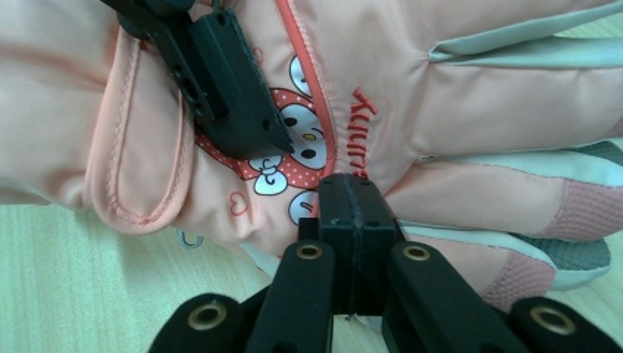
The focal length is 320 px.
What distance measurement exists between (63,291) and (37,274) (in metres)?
0.016

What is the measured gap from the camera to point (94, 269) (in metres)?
0.141

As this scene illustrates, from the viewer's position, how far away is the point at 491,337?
0.046 m

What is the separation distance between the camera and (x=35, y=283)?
0.452 feet

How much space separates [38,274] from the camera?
0.457 feet

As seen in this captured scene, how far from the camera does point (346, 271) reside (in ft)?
0.251

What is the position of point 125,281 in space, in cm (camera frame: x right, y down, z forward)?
(-8.1, 4.6, 13.8)

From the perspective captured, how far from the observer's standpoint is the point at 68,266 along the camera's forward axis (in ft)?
0.463

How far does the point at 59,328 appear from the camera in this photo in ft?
0.425

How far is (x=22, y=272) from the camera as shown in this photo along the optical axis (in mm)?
140

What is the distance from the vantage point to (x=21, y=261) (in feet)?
0.467

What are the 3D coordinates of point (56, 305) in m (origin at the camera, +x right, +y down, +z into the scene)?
(-0.107, 0.054, 0.134)

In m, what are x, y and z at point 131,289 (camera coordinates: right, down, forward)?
(-0.077, 0.048, 0.136)

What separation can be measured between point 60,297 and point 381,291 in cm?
13.8
